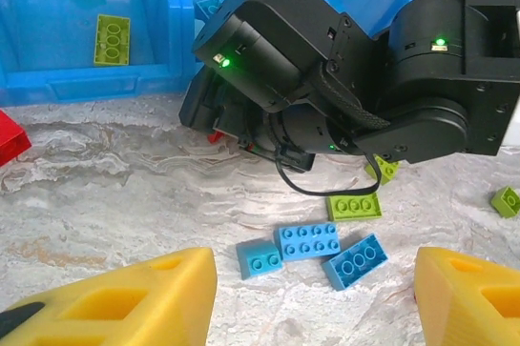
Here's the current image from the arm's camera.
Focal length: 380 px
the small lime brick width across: 40 mm
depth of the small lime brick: 515 mm
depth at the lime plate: 429 mm
